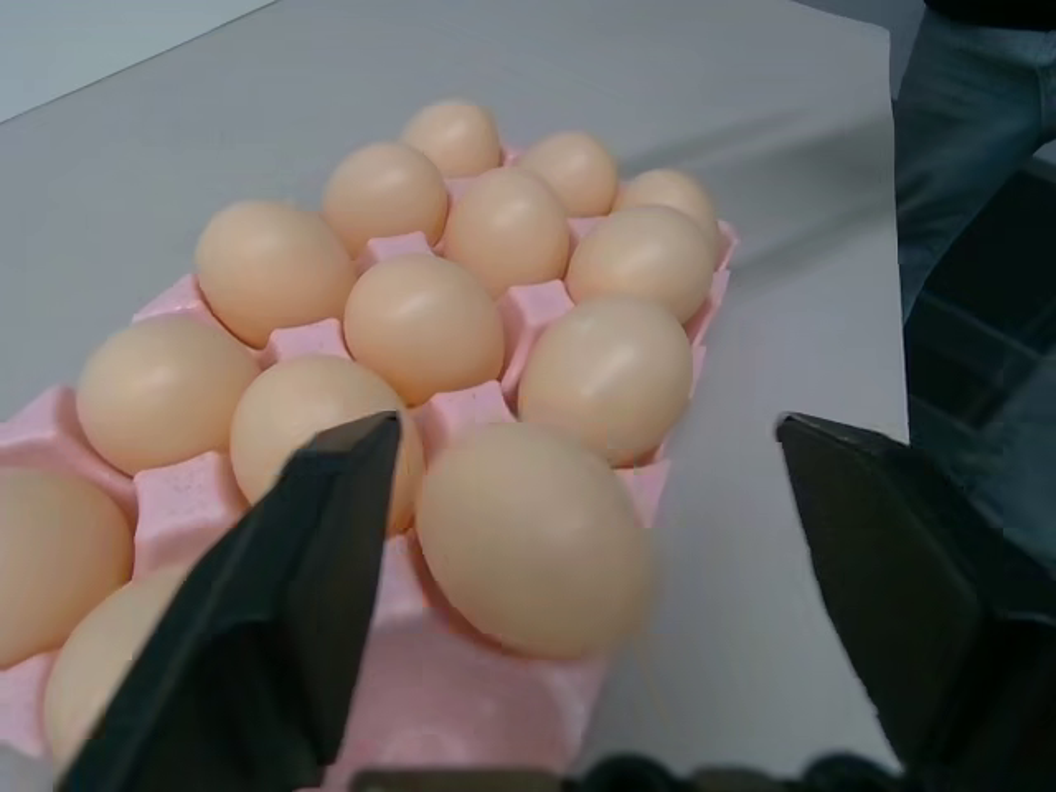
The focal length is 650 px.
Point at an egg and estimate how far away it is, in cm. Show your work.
Location: (532, 537)
Endpoints: (445, 451), (626, 632)
Size in the image = sqrt((626 - 445)^2 + (632 - 451)^2) = 256 px
Real size ≈ 4.8 cm
Depth = focal length * real size / size in the image = 650 * 4.8 / 256 = 12.2 cm
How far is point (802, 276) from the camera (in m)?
0.269
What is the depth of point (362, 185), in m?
0.191
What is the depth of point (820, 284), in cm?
26.7
